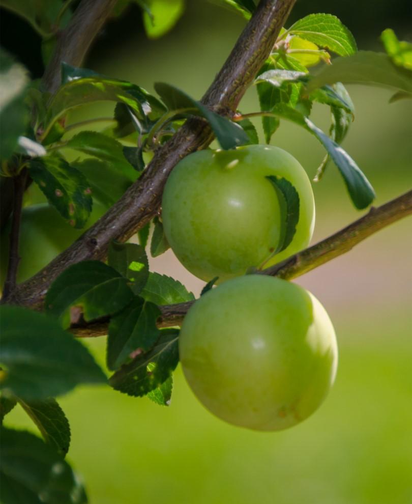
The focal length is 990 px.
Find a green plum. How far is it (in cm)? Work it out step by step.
Pixel: (258, 353)
Edges: (189, 310), (325, 394)
Size in pixels = √((325 - 189)² + (394 - 310)²) = 160 px
Physical size ≈ 4.3 cm
Depth = focal length × physical size / size in pixels = 990 × 4.3 / 160 = 26.6 cm
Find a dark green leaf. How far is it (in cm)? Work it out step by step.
Pixel: (337, 156)
Edges: (281, 103), (373, 200)
Size in pixels = √((373 - 281)² + (200 - 103)²) = 134 px
Physical size ≈ 3.8 cm
Depth = focal length × physical size / size in pixels = 990 × 3.8 / 134 = 28.1 cm
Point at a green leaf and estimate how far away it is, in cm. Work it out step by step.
Pixel: (99, 92)
Edges: (56, 92), (163, 105)
Size in pixels = √((163 - 56)² + (105 - 92)²) = 108 px
Physical size ≈ 3.5 cm
Depth = focal length × physical size / size in pixels = 990 × 3.5 / 108 = 32.1 cm
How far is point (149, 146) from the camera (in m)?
0.33
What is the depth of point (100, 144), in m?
0.36
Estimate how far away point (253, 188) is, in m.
0.30
